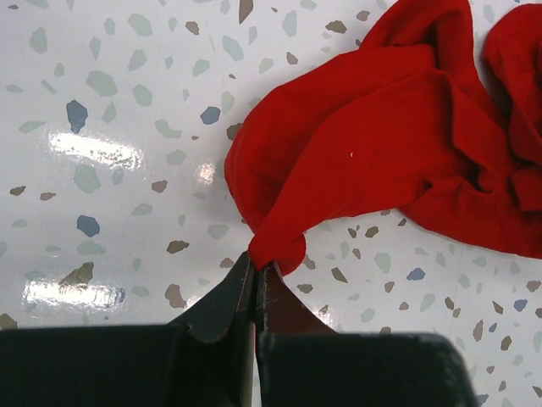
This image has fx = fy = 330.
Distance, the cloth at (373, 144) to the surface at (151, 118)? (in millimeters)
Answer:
169 millimeters
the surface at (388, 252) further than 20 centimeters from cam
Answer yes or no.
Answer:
yes
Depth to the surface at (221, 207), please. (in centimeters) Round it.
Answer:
25 centimeters
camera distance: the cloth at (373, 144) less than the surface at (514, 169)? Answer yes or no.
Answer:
yes
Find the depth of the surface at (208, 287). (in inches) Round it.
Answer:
10 inches
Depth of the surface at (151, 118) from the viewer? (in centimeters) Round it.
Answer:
23 centimeters
